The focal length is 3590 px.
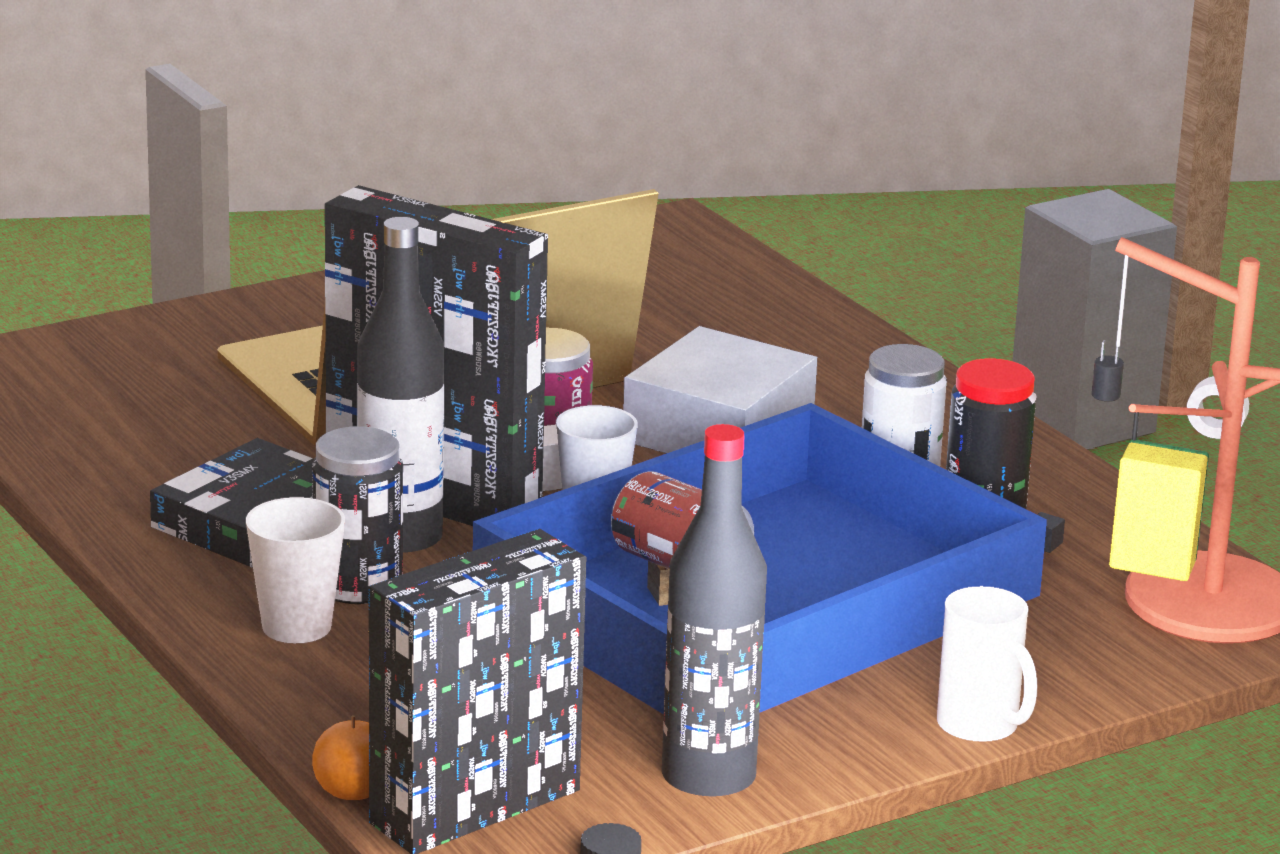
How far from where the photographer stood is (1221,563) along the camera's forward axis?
3131 millimetres

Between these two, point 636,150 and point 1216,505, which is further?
point 636,150

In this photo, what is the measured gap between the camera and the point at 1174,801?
13.785ft

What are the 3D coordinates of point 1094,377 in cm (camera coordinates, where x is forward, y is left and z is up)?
(310.0, -39.3, 4.3)

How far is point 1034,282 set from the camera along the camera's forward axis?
198.16 inches

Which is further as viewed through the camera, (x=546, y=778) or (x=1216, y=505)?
(x=1216, y=505)

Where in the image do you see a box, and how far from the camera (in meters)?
(475, 689), 2.723 meters

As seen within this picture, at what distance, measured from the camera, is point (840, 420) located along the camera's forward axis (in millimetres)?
3297

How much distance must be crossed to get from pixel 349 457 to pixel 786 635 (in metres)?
0.41

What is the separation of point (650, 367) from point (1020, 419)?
391mm

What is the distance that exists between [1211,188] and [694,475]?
6.526 feet

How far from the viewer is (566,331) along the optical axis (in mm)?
3374

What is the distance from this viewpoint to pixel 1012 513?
314.2 cm

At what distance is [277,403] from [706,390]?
1.371 ft

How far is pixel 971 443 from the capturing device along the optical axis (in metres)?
3.21

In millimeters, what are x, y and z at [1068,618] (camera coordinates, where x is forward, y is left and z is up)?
(3123, -373, -167)

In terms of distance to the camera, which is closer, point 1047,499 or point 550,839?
point 550,839

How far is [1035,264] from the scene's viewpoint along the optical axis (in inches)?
197.74
